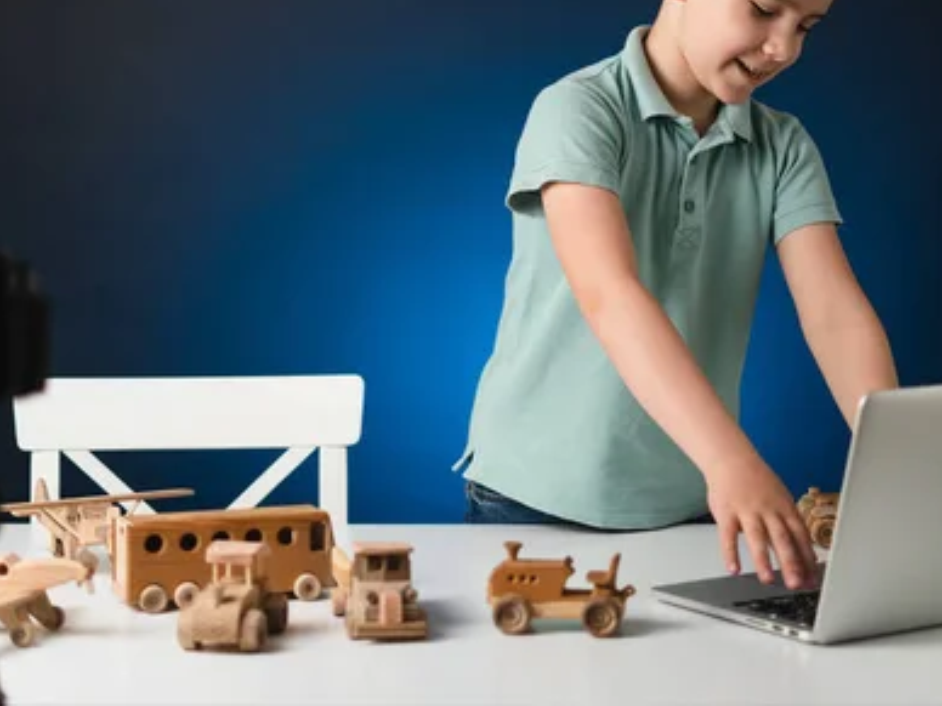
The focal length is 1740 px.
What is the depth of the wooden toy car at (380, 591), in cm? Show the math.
Edges: (380, 542), (380, 640)
Real span ≈ 6.8 cm
Span in the image = 640 − 542 = 98 px
Depth = focal length × real span / span in the image = 1740 × 6.8 / 98 = 120.7 cm
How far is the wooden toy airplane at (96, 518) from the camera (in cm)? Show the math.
Edges: (0, 508), (193, 491)
Real span ≈ 16.4 cm
Span in the image = √((193 − 0)² + (508 − 491)²) = 194 px
Depth = focal length × real span / span in the image = 1740 × 16.4 / 194 = 147.1 cm
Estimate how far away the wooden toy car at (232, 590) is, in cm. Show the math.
Edges: (231, 540), (231, 651)
Real span ≈ 7.6 cm
Span in the image = 651 − 540 = 111 px
Depth = focal length × real span / span in the image = 1740 × 7.6 / 111 = 119.1 cm
